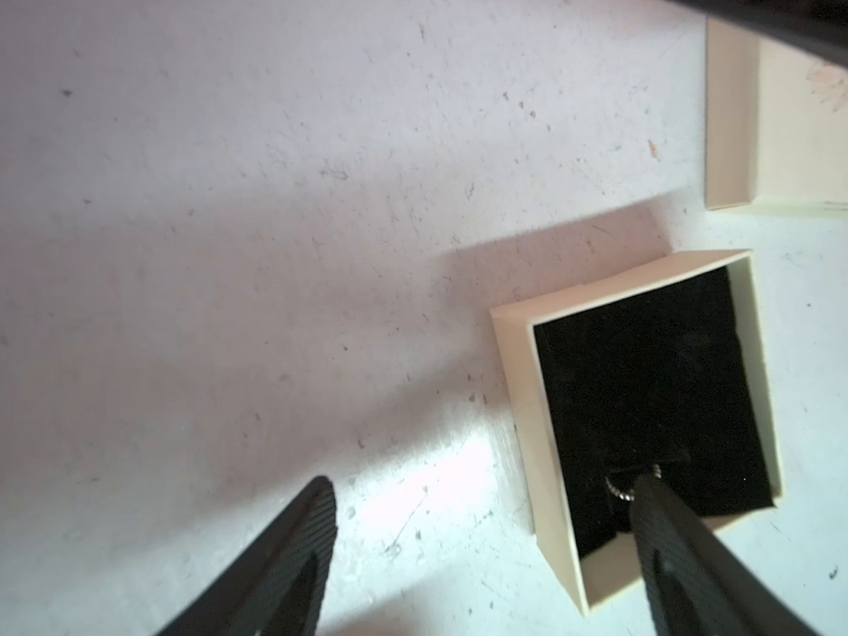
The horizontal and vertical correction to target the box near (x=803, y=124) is 5 in right and 3 in up.
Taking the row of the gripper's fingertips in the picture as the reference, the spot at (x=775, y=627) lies below it.
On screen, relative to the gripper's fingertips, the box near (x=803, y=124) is higher.
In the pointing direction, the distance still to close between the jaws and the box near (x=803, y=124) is 4 in.
